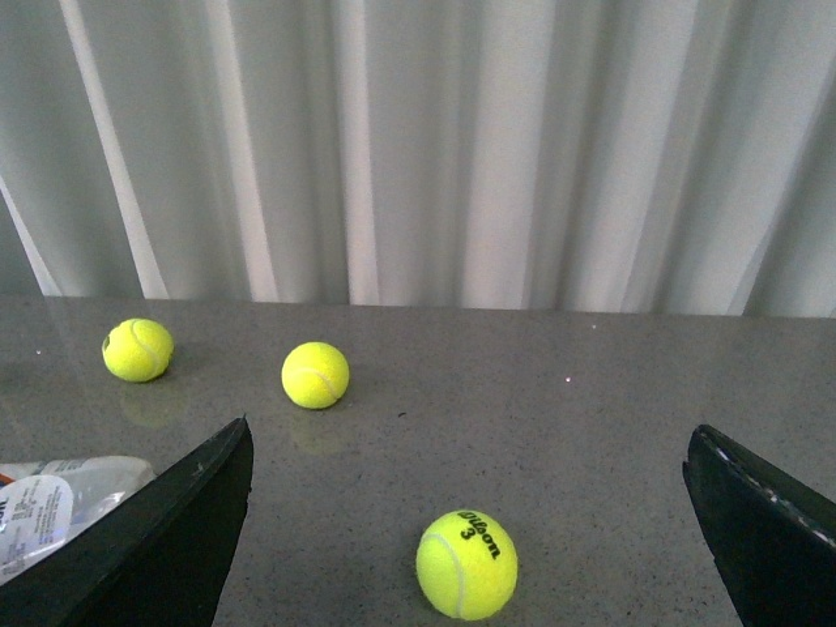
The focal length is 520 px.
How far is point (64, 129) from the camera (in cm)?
64.0
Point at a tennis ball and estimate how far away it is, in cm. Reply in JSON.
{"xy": [465, 562], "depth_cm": 31.8}
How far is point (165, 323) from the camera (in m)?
0.677
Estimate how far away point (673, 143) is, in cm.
62.3
